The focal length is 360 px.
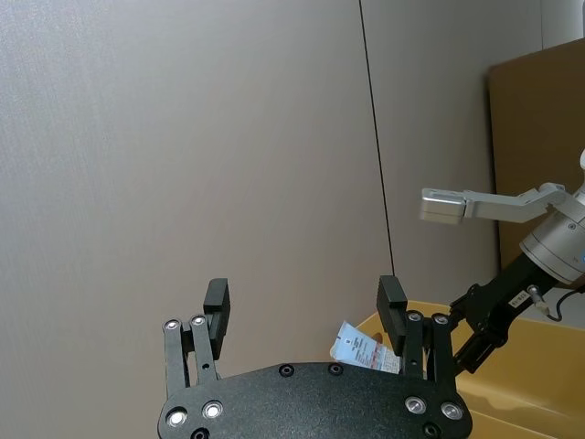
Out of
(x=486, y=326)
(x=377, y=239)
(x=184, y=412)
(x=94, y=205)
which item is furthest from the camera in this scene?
(x=377, y=239)

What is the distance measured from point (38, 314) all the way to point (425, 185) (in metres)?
0.599

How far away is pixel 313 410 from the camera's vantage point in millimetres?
122

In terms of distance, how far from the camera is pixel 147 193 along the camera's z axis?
32.5 cm

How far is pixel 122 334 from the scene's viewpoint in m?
0.312

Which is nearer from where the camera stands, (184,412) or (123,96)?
(184,412)

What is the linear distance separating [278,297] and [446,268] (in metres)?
0.437

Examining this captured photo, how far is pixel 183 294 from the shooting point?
1.147 feet

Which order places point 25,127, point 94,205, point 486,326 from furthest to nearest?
point 486,326 → point 94,205 → point 25,127

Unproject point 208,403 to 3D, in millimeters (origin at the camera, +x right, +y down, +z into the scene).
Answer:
(-29, 64, 125)

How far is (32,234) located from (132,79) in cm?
15.3

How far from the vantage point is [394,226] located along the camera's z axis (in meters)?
0.596

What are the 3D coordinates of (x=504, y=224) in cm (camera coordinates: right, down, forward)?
(51.8, 0.8, 87.1)

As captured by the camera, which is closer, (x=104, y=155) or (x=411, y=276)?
(x=104, y=155)

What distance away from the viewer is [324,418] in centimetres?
12.0

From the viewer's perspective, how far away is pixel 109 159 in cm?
30.3

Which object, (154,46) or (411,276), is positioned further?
(411,276)

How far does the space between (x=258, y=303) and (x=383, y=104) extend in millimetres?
366

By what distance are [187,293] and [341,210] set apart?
24.5cm

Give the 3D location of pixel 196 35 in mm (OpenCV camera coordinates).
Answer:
(-94, -185, 355)

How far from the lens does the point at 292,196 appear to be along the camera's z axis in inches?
17.47

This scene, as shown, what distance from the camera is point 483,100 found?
0.813 meters

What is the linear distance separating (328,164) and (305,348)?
0.803 ft
